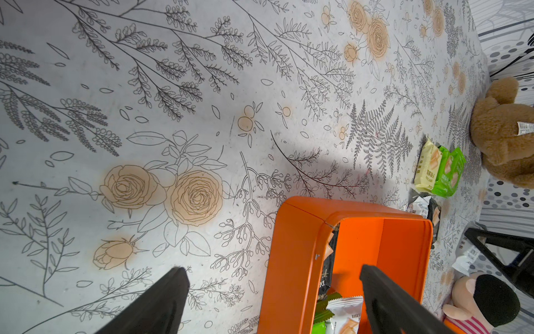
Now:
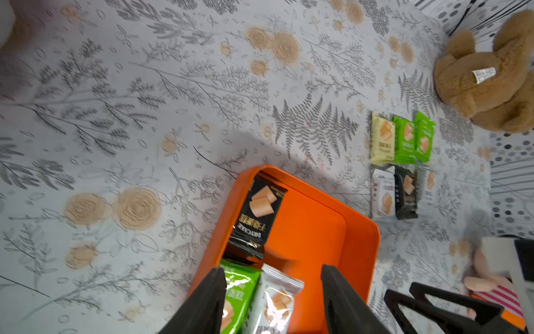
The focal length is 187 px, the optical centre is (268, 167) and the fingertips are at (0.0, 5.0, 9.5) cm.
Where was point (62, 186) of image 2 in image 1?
[102, 148]
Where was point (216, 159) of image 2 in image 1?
[289, 153]
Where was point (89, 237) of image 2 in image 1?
[130, 228]
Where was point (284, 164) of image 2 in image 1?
[348, 173]
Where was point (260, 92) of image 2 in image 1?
[345, 83]
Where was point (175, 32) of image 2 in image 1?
out of view
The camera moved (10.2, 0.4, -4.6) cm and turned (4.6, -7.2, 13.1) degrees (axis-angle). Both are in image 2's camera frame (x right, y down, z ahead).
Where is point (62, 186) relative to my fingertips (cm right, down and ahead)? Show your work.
Match in image 1: (102, 148)
Lens distortion: small
With the camera's turn undone = (102, 148) rotated by (-4.6, 7.2, -13.1) degrees = (141, 196)
Disparity in x = 141 - 62 = 79 px
Pixels from centre = 141 - 268 = -127 px
Depth = (focal length * move right - pixels from centre * move ahead) / disparity = (187 * 10.2 - (-127) * (-4.6)) / 79 = (1907.4 - 584.2) / 79 = 1323.2 / 79 = 16.7 cm
Right of the camera = (x - centre x) * depth / focal length = (62 - 268) * 16.7 / 187 = -18.4 cm
Down from the camera = (y - centre y) * depth / focal length = (186 - 167) * 16.7 / 187 = 1.7 cm
Offset = (right, down, depth) - fingertips = (-18.4, 1.7, 16.7) - (0.0, 5.0, 9.5) = (-18.4, -3.3, 7.2) cm
Between the fingers? no
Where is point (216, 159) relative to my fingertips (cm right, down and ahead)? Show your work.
Match in image 1: (289, 153)
Lens distortion: small
With the camera's turn undone = (289, 153) rotated by (-4.6, 7.2, -13.1) degrees = (311, 161)
Disparity in x = 311 - 216 = 95 px
Pixels from centre = 311 - 268 = 43 px
Depth = (focal length * move right - pixels from centre * move ahead) / disparity = (187 * 10.2 - 43 * (-4.6)) / 95 = (1907.4 - (-197.8)) / 95 = 2105.2 / 95 = 22.2 cm
Right of the camera = (x - centre x) * depth / focal length = (216 - 268) * 22.2 / 187 = -6.2 cm
Down from the camera = (y - centre y) * depth / focal length = (159 - 167) * 22.2 / 187 = -0.9 cm
Offset = (right, down, depth) - fingertips = (-6.2, -0.9, 22.2) - (0.0, 5.0, 9.5) = (-6.2, -5.9, 12.7) cm
Between the fingers? no
